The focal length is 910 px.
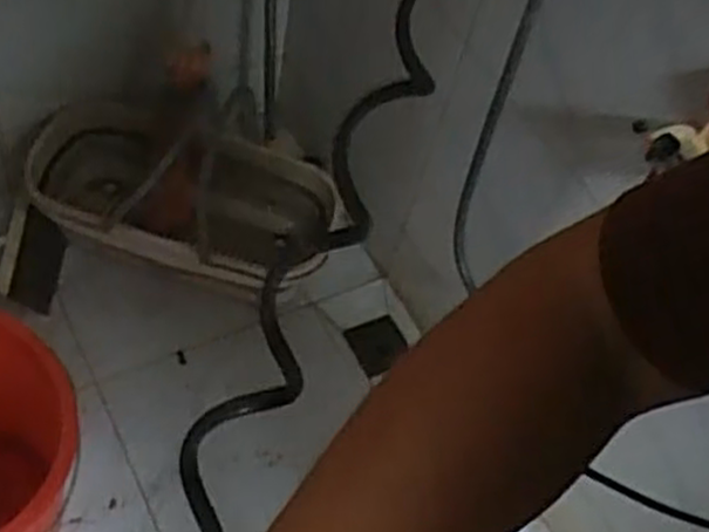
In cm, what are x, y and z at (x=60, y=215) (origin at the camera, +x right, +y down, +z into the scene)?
(-47.8, -8.1, 143.5)

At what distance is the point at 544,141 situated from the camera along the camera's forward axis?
101.4 centimetres

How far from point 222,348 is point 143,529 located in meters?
0.33

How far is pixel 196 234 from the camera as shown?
1599 mm

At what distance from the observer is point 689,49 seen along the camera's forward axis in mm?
891

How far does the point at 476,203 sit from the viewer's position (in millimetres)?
1064

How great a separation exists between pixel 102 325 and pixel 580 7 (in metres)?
0.93

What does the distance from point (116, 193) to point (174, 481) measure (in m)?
0.53

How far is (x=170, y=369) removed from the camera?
1470 millimetres

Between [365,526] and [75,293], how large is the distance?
1.31m

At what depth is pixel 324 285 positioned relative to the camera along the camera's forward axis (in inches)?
58.97

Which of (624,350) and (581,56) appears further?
(581,56)

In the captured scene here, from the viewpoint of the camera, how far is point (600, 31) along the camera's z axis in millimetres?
912

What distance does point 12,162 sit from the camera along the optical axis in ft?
5.19

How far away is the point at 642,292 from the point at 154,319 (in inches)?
52.42

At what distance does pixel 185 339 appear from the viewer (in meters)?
1.53

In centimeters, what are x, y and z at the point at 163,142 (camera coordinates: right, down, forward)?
(-34.0, -21.6, 158.4)

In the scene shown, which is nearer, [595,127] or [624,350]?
[624,350]

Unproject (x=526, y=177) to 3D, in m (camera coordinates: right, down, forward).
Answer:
(0.186, -0.096, 1.035)

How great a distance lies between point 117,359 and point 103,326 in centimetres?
8.7
